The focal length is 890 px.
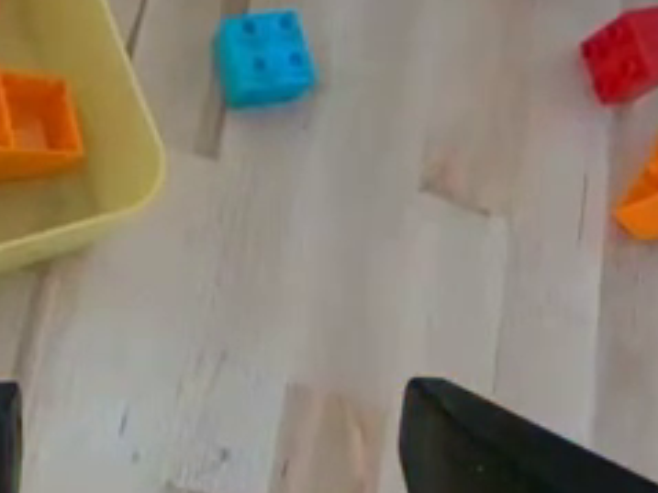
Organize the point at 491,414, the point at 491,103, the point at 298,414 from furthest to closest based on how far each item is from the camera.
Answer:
1. the point at 491,103
2. the point at 298,414
3. the point at 491,414

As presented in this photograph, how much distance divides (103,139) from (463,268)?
164 millimetres

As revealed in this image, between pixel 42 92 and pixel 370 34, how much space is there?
158mm

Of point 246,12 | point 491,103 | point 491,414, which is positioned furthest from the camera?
point 491,103

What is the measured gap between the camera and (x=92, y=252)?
13.11 inches

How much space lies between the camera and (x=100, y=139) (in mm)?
328

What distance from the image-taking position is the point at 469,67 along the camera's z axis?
0.42m

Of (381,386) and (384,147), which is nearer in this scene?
(381,386)

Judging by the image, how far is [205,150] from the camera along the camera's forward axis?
363 mm

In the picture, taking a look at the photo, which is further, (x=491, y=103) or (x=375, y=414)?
(x=491, y=103)

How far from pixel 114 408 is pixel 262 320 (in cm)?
6.9

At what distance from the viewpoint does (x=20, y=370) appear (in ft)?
1.02

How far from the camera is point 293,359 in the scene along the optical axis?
1.165 ft

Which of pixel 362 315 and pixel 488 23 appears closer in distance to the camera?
pixel 362 315

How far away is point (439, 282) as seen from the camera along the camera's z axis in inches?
15.36

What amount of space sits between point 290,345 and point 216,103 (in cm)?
10.4

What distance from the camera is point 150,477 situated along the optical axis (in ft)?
1.05

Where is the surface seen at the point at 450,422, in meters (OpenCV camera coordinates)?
(0.012, 0.018, 0.097)

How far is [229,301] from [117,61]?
10.4 cm

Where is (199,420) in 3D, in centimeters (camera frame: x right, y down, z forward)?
(-4.9, 6.6, 33.4)

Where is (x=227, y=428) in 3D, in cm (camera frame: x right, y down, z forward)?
(-3.9, 6.9, 33.8)

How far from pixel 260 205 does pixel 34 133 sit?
97 mm

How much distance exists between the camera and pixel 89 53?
0.32m
